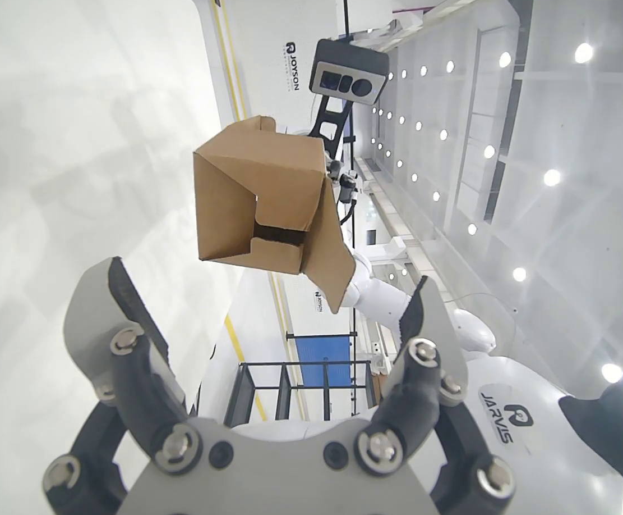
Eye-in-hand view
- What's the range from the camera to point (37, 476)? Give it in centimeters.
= 15.3
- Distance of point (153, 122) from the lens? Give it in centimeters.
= 34.3
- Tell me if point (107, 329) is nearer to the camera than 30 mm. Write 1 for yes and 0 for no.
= 0
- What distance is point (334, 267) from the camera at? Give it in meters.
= 0.144
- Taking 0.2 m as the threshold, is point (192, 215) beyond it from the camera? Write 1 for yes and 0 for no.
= 1
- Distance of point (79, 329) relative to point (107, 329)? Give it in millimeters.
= 8
